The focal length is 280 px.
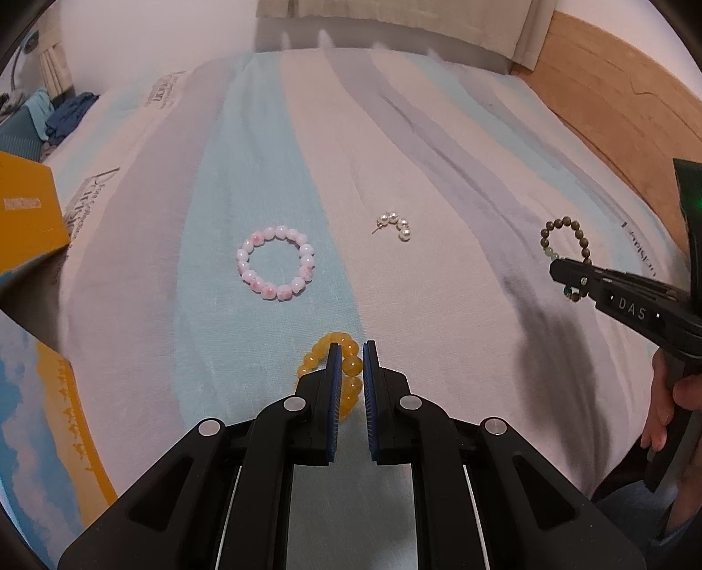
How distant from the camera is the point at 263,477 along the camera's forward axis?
47 mm

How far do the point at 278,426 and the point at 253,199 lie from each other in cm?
25.6

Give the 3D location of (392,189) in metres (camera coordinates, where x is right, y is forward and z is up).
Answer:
(0.048, 0.301, 0.110)

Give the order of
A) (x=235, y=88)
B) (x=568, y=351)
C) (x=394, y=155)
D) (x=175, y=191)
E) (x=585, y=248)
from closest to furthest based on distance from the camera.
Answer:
(x=585, y=248)
(x=568, y=351)
(x=175, y=191)
(x=394, y=155)
(x=235, y=88)

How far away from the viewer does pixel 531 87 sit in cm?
82.4

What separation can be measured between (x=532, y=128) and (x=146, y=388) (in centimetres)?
102.9

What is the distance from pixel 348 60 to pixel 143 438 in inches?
38.89

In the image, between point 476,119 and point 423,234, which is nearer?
point 423,234

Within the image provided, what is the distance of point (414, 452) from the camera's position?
0.205 feet

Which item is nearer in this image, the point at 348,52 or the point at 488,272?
the point at 488,272

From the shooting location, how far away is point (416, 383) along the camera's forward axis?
0.181 meters

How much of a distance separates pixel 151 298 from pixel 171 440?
11.9 cm

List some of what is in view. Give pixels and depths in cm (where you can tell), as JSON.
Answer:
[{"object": "striped bed", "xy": [443, 173], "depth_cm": 34.1}, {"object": "amber bead bracelet", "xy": [349, 364]}]

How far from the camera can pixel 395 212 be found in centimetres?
27.5

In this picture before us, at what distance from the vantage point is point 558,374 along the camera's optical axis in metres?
0.192

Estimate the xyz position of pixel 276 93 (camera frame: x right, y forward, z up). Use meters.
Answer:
(-0.165, 0.485, 0.427)

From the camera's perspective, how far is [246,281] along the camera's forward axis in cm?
20.6

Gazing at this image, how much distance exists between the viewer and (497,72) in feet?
2.818
